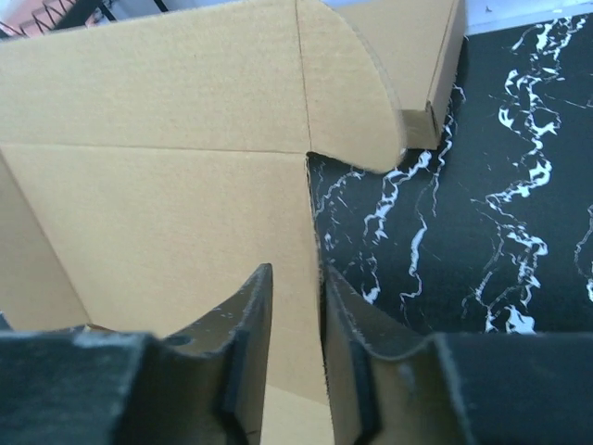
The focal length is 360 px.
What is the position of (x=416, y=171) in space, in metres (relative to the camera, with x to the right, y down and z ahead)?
(0.122, -0.058, 0.381)

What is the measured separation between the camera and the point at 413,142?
0.385 meters

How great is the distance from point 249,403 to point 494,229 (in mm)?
302

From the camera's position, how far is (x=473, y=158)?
36.0 centimetres

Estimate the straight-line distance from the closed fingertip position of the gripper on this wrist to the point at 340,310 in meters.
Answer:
0.055

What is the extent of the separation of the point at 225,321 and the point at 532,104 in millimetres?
398

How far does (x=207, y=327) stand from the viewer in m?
0.084

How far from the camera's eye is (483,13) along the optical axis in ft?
1.441

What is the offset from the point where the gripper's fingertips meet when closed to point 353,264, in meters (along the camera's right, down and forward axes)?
(0.055, 0.019, 0.212)

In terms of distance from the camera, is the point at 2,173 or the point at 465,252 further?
the point at 465,252

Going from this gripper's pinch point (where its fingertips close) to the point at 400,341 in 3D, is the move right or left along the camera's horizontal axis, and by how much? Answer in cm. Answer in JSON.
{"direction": "right", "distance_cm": 2.2}

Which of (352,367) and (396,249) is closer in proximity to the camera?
(352,367)

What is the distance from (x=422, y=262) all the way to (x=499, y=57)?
0.261 metres

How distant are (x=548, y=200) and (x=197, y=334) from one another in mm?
336

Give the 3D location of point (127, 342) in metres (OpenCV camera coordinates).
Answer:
(-0.016, 0.011, 0.034)

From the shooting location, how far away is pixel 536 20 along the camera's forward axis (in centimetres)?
40.6

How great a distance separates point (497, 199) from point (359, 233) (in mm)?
131

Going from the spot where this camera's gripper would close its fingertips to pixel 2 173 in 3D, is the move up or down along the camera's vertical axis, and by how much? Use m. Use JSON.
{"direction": "up", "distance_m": 0.058}

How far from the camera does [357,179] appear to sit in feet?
1.340

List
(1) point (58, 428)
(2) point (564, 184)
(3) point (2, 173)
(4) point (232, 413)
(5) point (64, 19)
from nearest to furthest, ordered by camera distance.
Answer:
1. (1) point (58, 428)
2. (4) point (232, 413)
3. (3) point (2, 173)
4. (2) point (564, 184)
5. (5) point (64, 19)

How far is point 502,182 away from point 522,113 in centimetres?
8.3

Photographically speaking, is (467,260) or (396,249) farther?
(396,249)

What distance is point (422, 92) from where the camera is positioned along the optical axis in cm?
34.7

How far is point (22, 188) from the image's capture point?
10.80 inches

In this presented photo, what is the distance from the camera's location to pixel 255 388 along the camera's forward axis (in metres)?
0.093

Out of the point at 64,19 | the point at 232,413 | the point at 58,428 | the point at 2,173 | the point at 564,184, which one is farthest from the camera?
the point at 64,19

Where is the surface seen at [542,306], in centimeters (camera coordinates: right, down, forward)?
(18.8, 6.2, 27.8)
